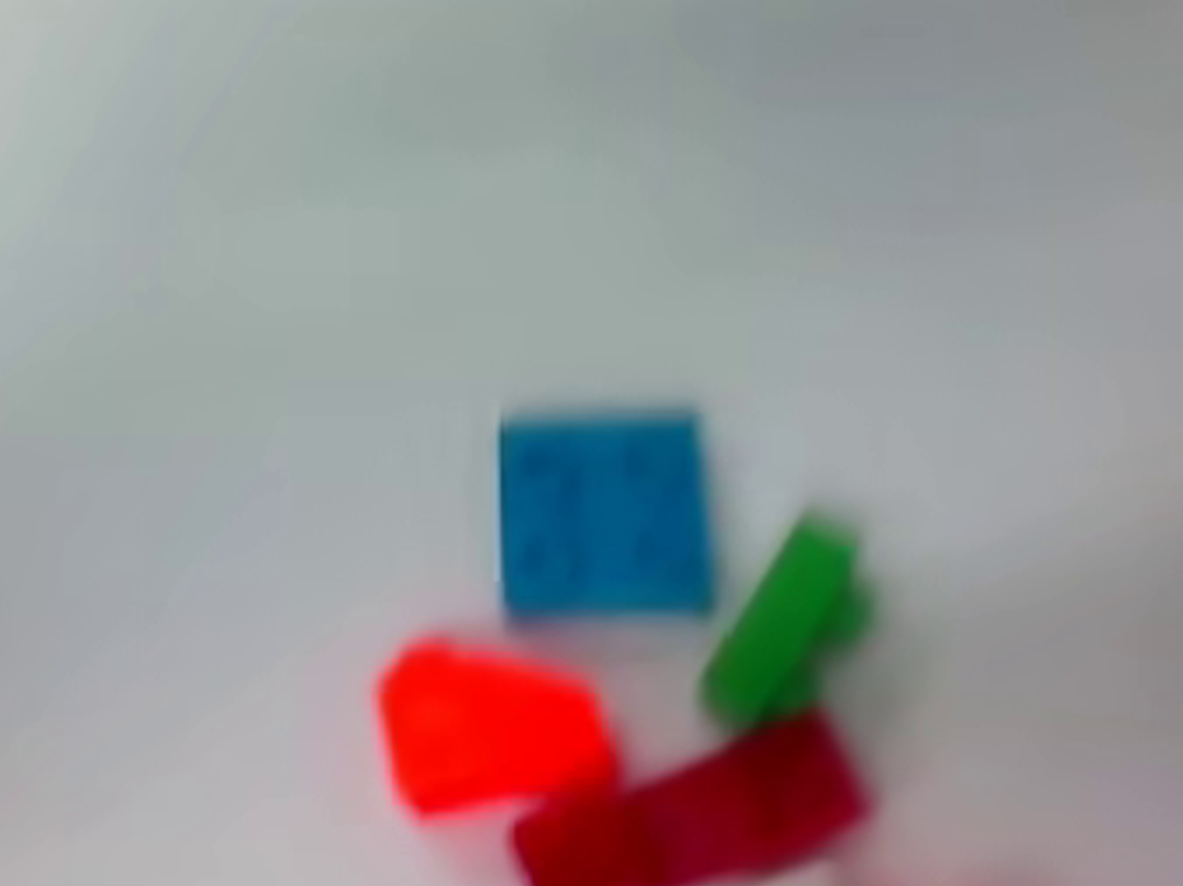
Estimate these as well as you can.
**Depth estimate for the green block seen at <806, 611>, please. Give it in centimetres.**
30.6 centimetres

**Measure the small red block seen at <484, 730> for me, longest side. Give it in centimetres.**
3.1 centimetres

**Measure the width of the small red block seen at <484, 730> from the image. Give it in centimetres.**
2.0 centimetres

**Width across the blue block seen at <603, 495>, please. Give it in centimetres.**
3.1 centimetres

